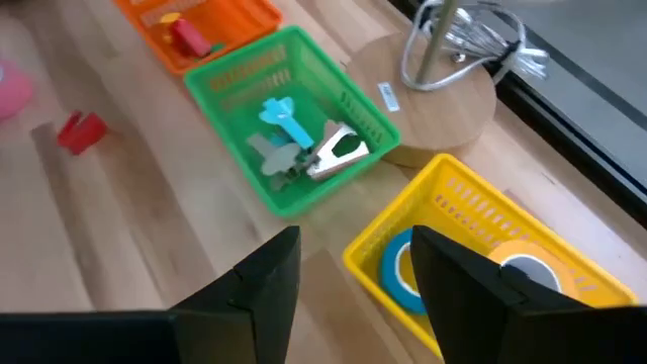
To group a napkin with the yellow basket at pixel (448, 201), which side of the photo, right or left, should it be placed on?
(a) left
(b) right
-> b
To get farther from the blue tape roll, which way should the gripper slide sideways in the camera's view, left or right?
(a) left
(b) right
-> a
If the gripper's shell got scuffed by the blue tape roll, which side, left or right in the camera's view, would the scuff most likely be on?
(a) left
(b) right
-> b
